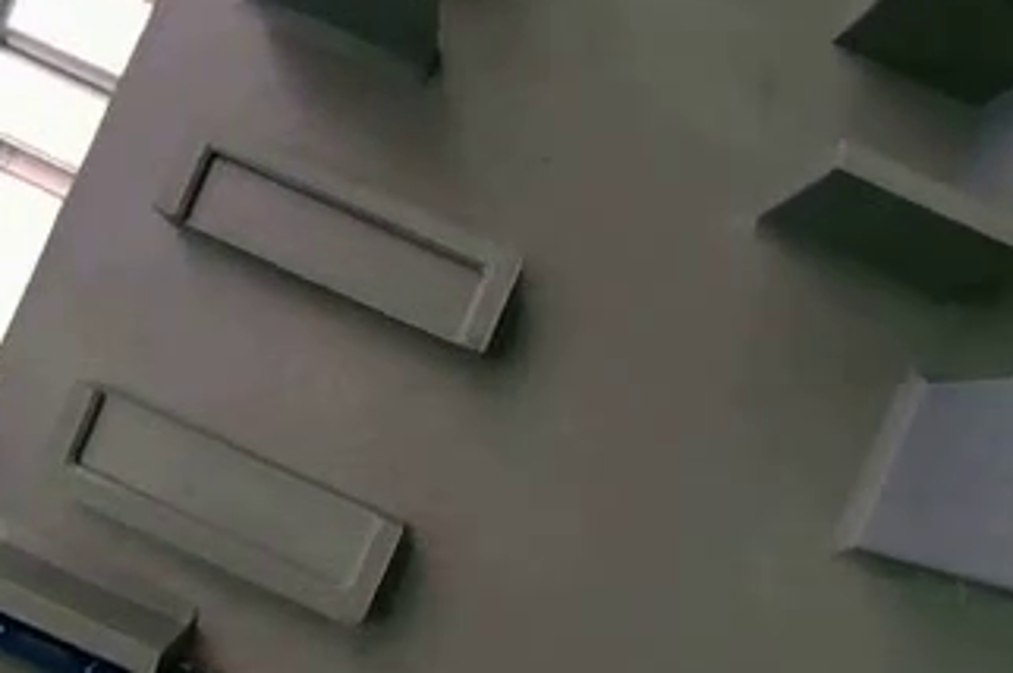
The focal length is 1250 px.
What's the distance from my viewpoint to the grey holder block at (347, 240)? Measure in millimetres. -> 201 millimetres, roughly.
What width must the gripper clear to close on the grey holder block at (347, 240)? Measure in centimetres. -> Approximately 1.7 centimetres.
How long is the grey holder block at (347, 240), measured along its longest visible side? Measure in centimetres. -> 5.5 centimetres end to end.
